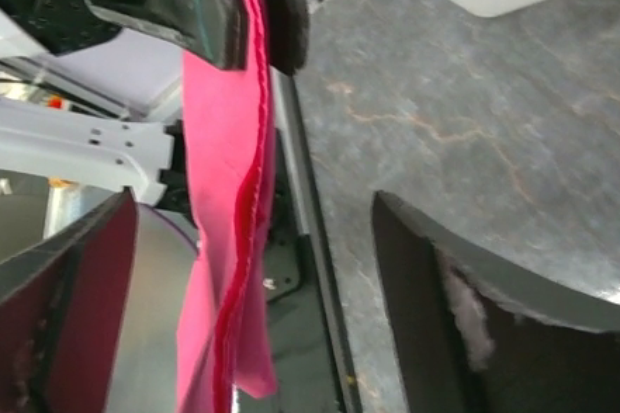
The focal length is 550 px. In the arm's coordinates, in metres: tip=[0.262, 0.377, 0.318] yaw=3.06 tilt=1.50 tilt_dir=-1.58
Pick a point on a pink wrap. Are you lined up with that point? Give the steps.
Pink wrap: at (228, 106)
Going straight down, the gripper lands at: (599, 369)
Gap right in the image ≈ 0.024 m (measured in the arm's xy plane; from this camera angle, the point appears left of the landing spot)
Gap up in the image ≈ 0.004 m
Image right, in the arm's axes = (cos(yaw), sin(yaw)) = (cos(3.06), sin(3.06)) = (-0.997, 0.082)
Image up, in the arm's axes = (-sin(yaw), cos(yaw)) = (-0.082, -0.997)
Move = gap right · image right + gap up · image up = 0.024 · (-0.997, 0.082) + 0.004 · (-0.082, -0.997) = (-0.024, -0.002) m
New position = tip + move = (0.262, 0.377) + (-0.024, -0.002) = (0.238, 0.375) m
Length of the move = √((-0.024)² + (-0.002)²) = 0.024 m
Lined up (within 0.02 m)? 0.024 ≥ 0.02, so no
